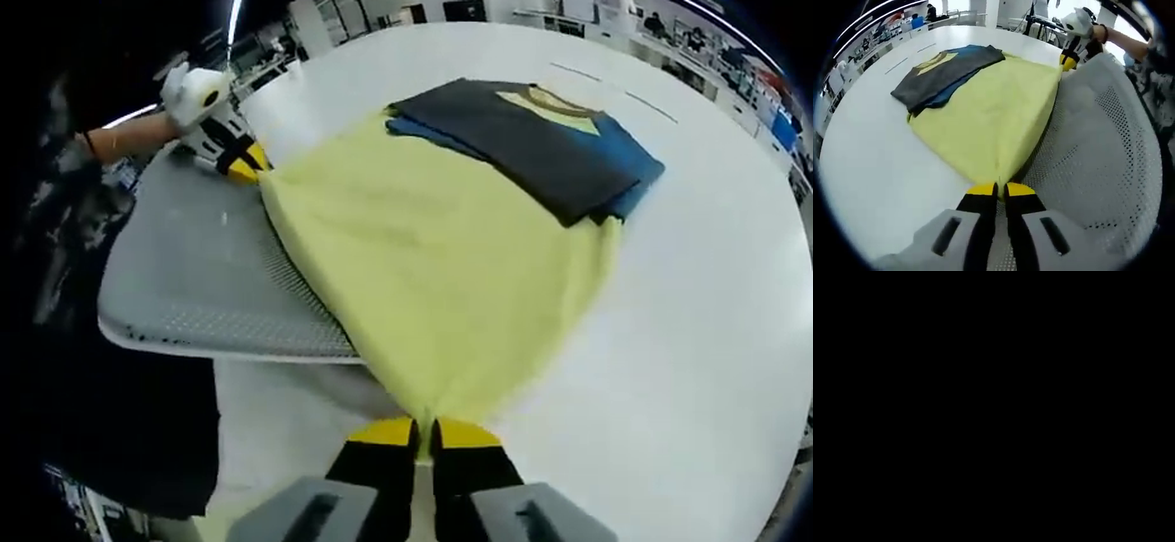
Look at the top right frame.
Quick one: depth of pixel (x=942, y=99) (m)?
That's 0.204 m.
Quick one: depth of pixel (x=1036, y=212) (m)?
That's 0.062 m.
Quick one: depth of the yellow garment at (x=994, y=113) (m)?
That's 0.196 m.
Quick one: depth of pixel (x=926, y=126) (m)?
That's 0.179 m.
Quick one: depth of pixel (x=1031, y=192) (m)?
That's 0.089 m.
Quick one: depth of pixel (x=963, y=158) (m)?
That's 0.155 m.
